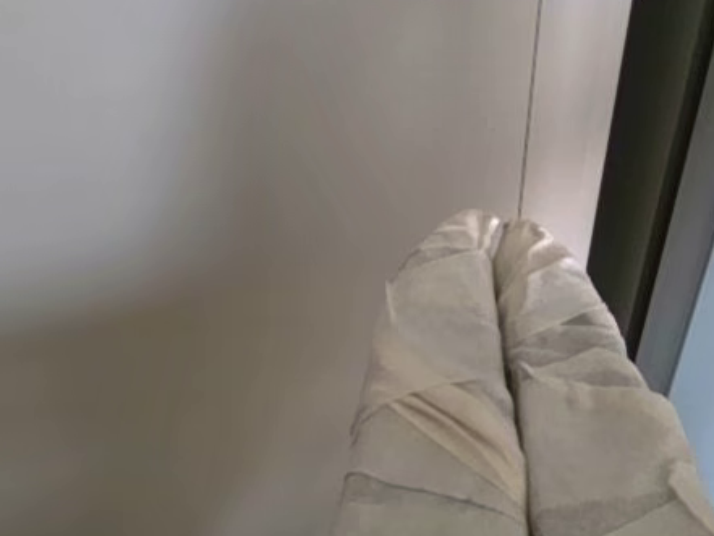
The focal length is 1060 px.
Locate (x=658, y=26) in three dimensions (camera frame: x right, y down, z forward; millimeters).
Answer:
(199, -162, 725)

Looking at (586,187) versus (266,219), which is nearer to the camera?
(266,219)

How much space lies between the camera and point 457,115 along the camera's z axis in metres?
0.678

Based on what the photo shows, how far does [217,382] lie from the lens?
0.756 m

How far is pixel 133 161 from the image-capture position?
594mm

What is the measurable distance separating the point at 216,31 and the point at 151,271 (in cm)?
16.3

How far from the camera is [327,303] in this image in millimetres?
747

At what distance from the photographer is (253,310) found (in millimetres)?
720

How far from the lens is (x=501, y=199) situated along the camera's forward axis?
750 mm

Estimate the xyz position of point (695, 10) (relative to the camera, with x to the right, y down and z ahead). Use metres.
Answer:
(0.208, -0.160, 0.673)

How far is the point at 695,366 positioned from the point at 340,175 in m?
0.363

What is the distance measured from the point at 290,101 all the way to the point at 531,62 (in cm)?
16.3

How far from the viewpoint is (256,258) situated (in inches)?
27.03

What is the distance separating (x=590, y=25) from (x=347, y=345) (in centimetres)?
27.6

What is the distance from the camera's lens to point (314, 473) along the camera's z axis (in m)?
0.881

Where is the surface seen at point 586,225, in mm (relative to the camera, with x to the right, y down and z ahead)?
(167, -32, 801)

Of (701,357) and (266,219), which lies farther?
(701,357)

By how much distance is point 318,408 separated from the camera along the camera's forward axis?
825 mm

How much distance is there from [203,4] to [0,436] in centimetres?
32.2

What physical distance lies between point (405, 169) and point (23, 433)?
0.299 metres
